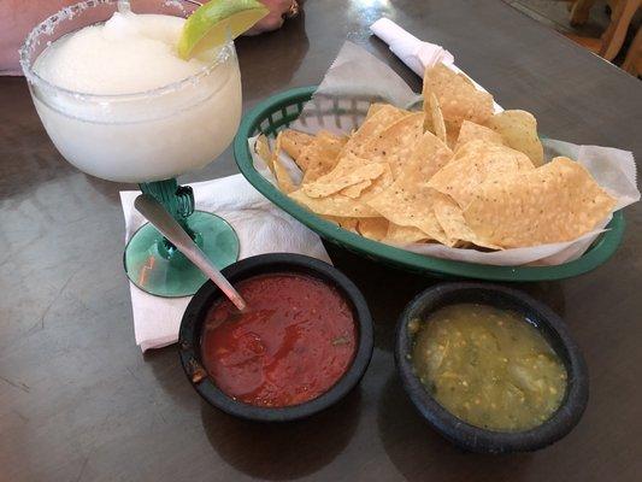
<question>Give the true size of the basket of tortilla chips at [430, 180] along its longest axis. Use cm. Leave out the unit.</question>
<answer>23.9</answer>
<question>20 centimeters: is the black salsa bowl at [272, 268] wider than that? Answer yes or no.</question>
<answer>no</answer>
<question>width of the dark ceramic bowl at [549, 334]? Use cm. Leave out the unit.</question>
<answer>10.2</answer>
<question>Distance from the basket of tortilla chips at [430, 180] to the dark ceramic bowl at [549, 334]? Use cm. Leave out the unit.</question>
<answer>12.9</answer>
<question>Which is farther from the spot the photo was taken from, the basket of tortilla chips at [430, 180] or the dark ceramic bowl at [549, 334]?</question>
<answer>basket of tortilla chips</answer>
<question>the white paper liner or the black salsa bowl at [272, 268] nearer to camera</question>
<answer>black salsa bowl</answer>
